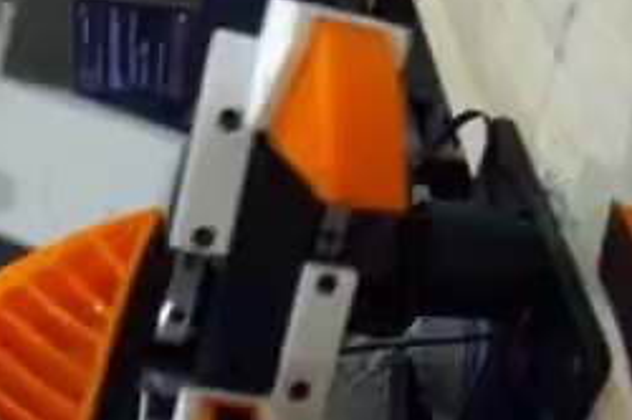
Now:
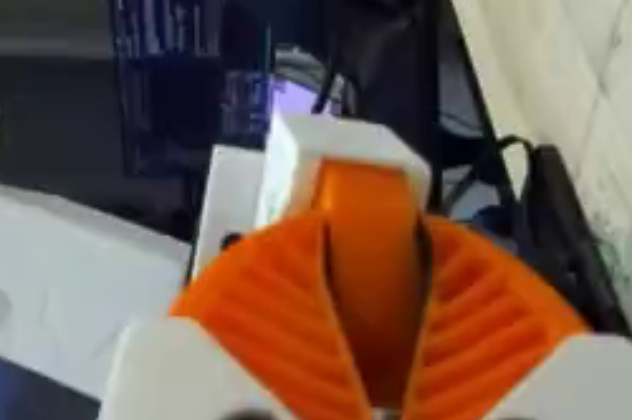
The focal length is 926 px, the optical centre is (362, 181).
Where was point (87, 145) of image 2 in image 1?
hidden
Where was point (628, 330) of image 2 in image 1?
[573, 264]
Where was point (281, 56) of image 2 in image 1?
hidden
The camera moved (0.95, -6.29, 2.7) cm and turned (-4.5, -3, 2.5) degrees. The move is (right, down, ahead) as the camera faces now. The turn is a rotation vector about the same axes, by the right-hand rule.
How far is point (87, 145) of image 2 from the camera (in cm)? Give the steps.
Match in image 1: hidden, so can't triangulate
Estimated depth ≈ 273.0 cm
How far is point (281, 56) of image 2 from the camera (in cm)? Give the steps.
Match in image 1: hidden, so can't triangulate
Estimated depth ≈ 186.1 cm
